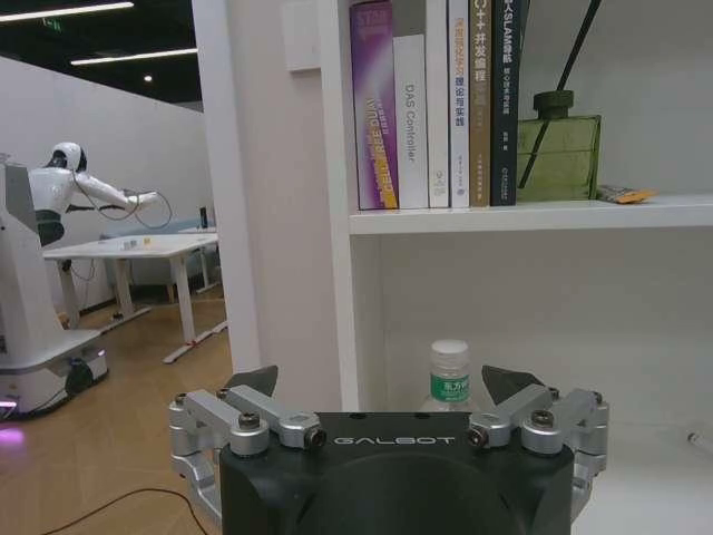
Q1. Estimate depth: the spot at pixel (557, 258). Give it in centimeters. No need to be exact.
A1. 62 centimeters

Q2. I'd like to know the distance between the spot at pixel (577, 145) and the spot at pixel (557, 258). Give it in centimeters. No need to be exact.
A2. 20 centimeters

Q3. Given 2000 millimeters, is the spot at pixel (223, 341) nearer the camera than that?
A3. no

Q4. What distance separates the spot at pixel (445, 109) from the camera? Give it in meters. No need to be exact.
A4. 0.43 meters

